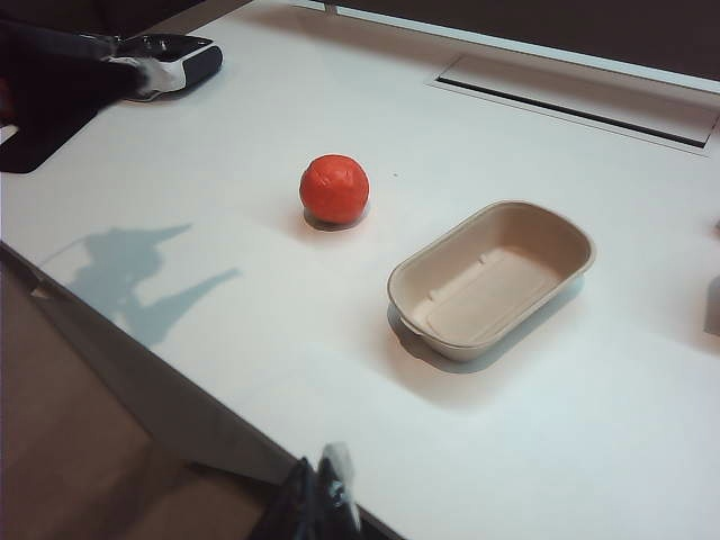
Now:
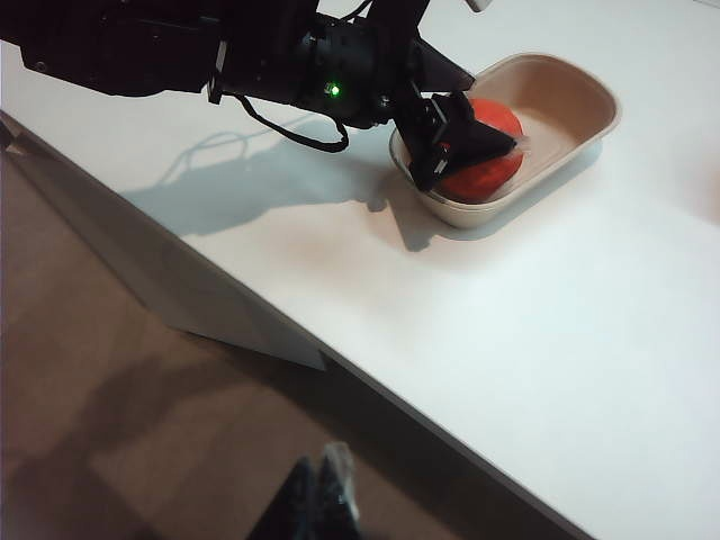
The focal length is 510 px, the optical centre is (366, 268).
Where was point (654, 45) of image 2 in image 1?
[621, 185]
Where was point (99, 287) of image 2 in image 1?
[106, 417]
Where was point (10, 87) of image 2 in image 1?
[44, 243]
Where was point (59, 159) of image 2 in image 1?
[86, 309]
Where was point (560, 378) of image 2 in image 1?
[568, 514]
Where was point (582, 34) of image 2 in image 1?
[555, 178]
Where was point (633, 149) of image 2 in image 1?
[613, 280]
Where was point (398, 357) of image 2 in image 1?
[408, 497]
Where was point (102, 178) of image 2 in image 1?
[126, 326]
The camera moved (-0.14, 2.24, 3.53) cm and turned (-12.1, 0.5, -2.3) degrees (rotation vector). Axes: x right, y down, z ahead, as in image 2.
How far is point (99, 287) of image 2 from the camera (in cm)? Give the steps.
Same point in image 1: (106, 417)
Lens distortion: small
Without the rotation = (106, 417) rotated by (12.1, -0.5, 2.3) degrees = (106, 296)
Shift in y = 296 − 287 = 9 px, too small to triangulate
Depth ≈ 129.8 cm
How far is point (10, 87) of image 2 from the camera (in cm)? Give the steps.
Same point in image 1: (44, 243)
Lens distortion: small
Without the rotation = (44, 243) rotated by (12.1, -0.5, 2.3) degrees = (29, 118)
Shift in y = 118 − 87 = 31 px
Pixels from centre = 118 − 268 = -150 px
Depth = (focal length × move down − pixels from centre × move ahead) ÷ shift = (510 × 2.24 − (-150) × 3.53) ÷ 31 = (1142.4 − (-529.5)) ÷ 31 = 1671.9 ÷ 31 = 53.9 cm
